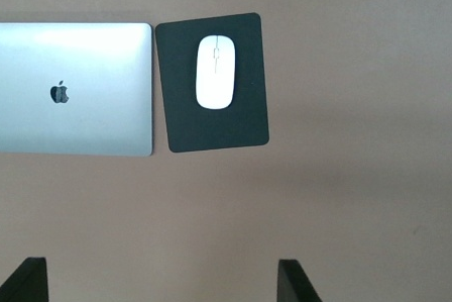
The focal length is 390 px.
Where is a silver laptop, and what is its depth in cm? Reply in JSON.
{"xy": [57, 87], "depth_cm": 63.1}
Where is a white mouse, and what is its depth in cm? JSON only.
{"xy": [216, 54], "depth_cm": 59.9}
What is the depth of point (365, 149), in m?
0.630
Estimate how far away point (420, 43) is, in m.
0.592
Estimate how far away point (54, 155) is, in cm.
66.1
